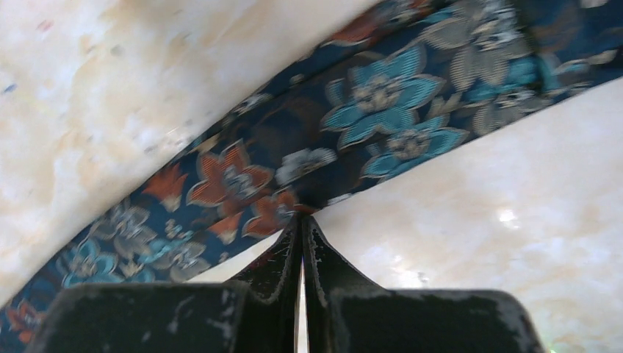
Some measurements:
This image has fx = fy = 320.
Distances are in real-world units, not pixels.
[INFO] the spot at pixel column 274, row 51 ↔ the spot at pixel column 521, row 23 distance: 86 millimetres
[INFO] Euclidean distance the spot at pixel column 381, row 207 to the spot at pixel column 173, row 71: 105 millimetres
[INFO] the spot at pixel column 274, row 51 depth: 119 millimetres
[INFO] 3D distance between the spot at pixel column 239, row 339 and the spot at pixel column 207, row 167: 105 millimetres
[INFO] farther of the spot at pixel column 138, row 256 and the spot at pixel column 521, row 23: the spot at pixel column 138, row 256
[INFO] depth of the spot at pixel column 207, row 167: 129 millimetres
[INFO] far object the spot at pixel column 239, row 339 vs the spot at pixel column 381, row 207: the spot at pixel column 381, row 207
